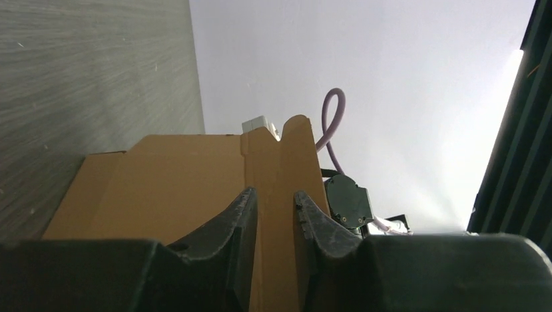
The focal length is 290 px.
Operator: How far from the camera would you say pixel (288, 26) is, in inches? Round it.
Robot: I'd estimate 29 in.
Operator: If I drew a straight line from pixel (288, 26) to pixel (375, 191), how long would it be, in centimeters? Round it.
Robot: Straight line: 58 cm.
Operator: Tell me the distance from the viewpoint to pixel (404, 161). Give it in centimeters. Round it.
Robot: Its depth is about 92 cm.
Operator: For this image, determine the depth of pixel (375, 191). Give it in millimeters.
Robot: 955 mm or so.
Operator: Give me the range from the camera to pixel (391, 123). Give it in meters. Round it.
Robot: The camera is 0.86 m from pixel (391, 123).
